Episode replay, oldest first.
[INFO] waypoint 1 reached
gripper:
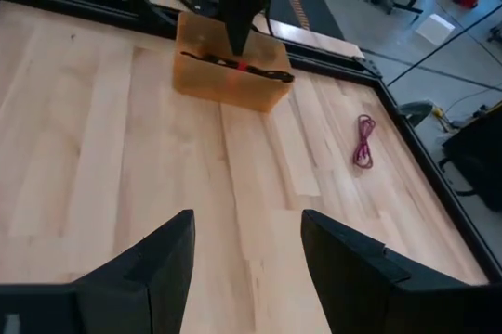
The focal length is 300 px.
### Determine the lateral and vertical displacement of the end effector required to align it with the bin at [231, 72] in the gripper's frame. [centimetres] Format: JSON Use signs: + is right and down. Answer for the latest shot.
{"right_cm": 0.0, "down_cm": -3.4}

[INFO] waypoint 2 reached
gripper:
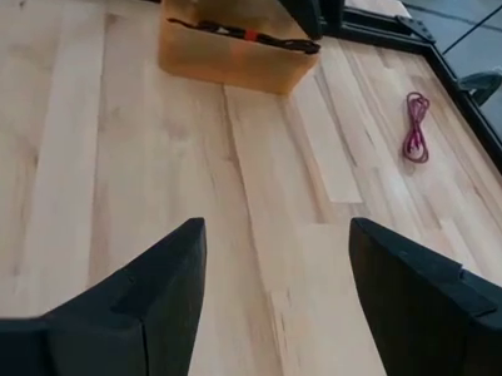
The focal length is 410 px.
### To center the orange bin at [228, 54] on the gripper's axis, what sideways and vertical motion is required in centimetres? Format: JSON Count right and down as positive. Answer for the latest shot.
{"right_cm": -2.8, "down_cm": -1.2}

